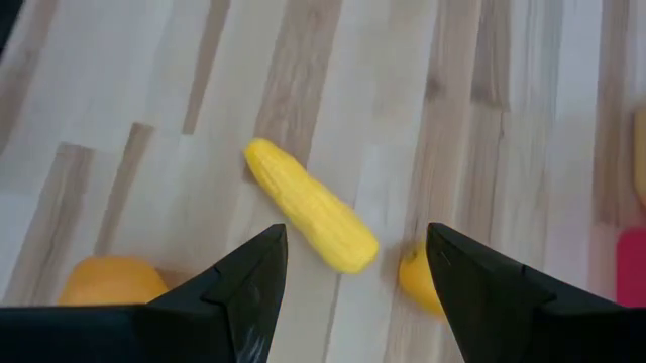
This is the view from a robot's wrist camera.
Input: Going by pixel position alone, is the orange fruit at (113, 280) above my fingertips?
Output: no
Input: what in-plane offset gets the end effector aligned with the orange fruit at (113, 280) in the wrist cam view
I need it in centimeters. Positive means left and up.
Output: (+13.2, -6.0)
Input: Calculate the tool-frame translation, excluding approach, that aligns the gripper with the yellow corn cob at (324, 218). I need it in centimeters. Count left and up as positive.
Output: (+1.3, -4.4)
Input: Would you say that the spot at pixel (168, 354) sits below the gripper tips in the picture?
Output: yes
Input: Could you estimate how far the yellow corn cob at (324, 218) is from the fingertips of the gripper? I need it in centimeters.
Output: 11.2
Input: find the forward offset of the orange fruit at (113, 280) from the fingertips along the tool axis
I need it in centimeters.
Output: 5.6
